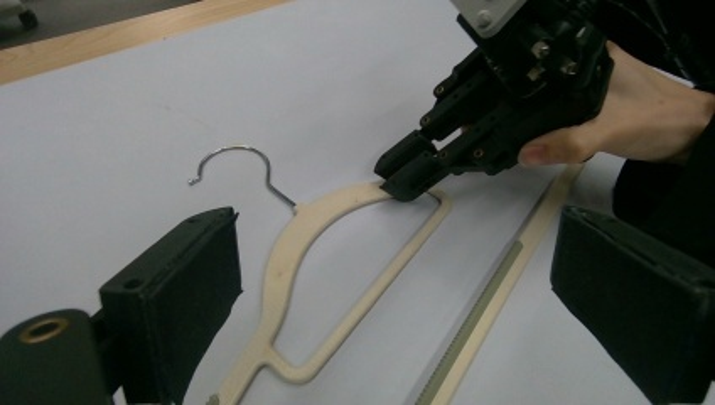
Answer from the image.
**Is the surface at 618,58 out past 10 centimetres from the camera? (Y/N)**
Y.

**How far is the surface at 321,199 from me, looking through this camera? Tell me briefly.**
Around 23.9 centimetres.

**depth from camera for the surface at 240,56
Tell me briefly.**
Close to 33.9 centimetres.

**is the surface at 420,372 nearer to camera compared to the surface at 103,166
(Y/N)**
Y.

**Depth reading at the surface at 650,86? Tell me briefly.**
18.8 centimetres from the camera.

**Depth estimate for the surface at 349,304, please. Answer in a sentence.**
It's about 19.8 centimetres away.

